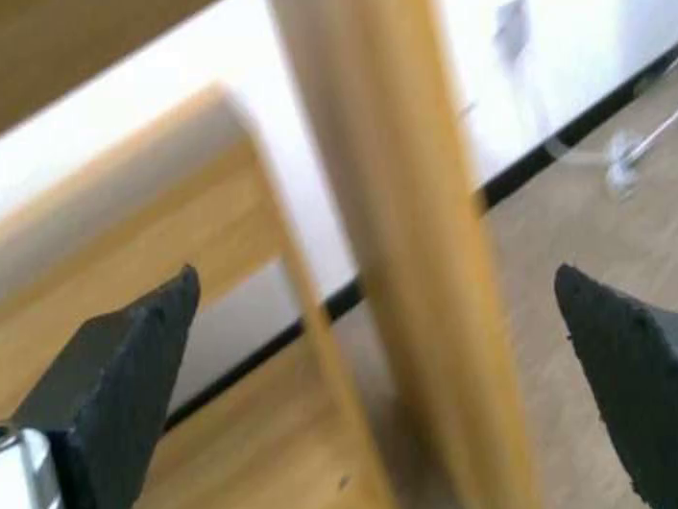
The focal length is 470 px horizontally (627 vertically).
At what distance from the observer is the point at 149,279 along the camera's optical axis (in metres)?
0.382

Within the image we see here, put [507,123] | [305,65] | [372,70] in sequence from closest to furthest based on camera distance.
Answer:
1. [372,70]
2. [305,65]
3. [507,123]

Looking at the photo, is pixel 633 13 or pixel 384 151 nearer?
pixel 384 151

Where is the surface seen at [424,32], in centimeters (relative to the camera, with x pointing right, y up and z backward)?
(5.2, 10.1, -28.7)

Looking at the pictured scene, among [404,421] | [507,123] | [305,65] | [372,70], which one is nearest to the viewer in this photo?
[372,70]

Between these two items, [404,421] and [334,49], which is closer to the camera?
[334,49]

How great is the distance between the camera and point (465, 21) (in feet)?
3.441

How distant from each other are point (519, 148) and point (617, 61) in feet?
1.042

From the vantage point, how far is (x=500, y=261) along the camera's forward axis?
102.8 centimetres

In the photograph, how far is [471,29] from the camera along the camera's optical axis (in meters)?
1.058

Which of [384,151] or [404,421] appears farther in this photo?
[404,421]

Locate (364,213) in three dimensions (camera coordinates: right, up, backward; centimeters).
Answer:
(2.9, 3.5, -54.0)

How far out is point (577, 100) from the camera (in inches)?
47.23

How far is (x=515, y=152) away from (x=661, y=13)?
1.566ft

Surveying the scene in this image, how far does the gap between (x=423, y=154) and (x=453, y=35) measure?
81.9 cm

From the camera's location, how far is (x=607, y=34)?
1.175 m

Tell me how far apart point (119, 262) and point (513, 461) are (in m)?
0.356

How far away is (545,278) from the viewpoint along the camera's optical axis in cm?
93.1

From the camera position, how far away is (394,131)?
0.352 metres

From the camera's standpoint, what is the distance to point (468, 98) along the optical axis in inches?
43.40

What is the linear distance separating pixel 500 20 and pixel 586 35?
0.255 meters

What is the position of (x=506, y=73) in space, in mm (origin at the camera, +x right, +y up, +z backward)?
(399, 323, -1117)

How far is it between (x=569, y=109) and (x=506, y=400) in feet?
3.315
